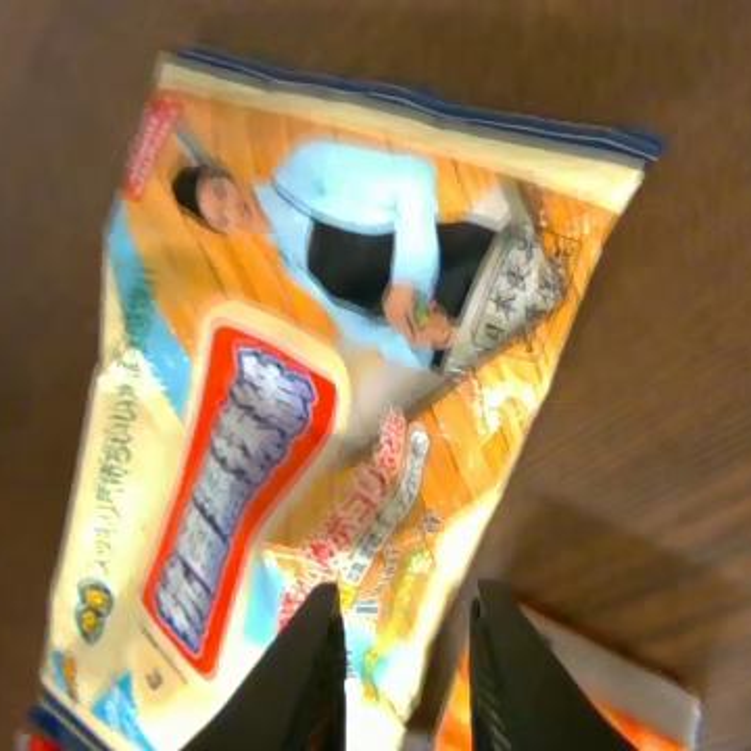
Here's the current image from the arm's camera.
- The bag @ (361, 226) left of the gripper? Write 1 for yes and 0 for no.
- 1
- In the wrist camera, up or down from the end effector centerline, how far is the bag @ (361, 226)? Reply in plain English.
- Around 36 mm up, I think.
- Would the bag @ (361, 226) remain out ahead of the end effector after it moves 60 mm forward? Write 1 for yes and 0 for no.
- 1
